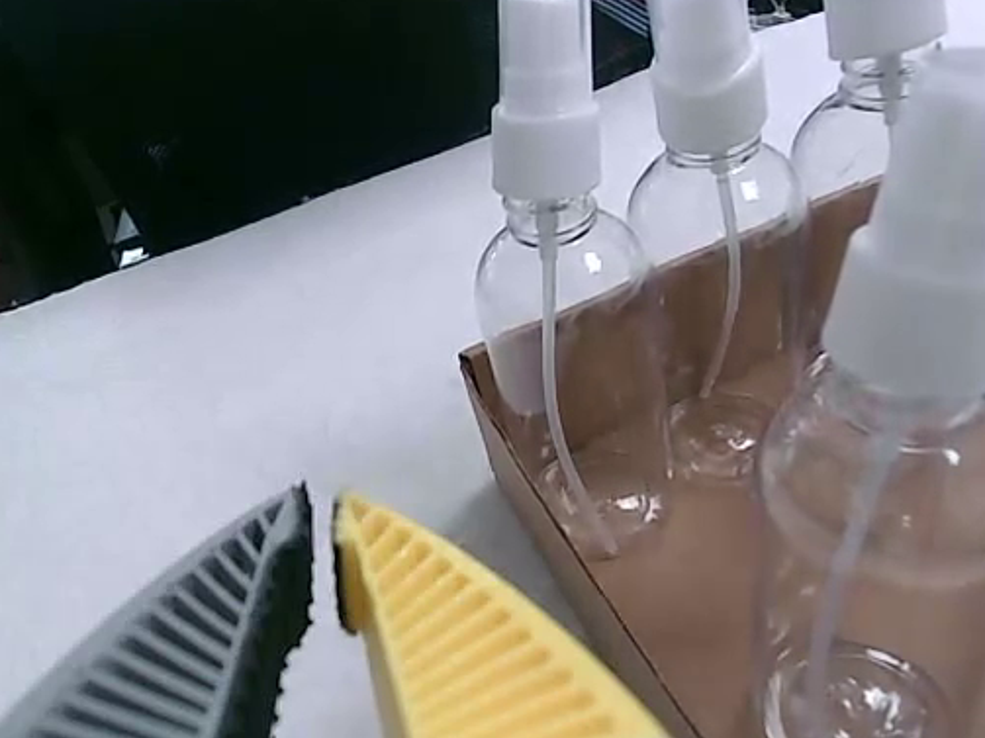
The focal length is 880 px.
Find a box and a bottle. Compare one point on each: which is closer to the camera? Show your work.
Box: at (664, 609), depth: about 23.2 cm
Bottle: at (719, 190), depth: about 20.1 cm
Depths: 20.1 < 23.2
Closer to the camera: bottle
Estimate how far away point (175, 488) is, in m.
0.32
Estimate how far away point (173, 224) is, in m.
0.67
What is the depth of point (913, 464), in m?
0.14
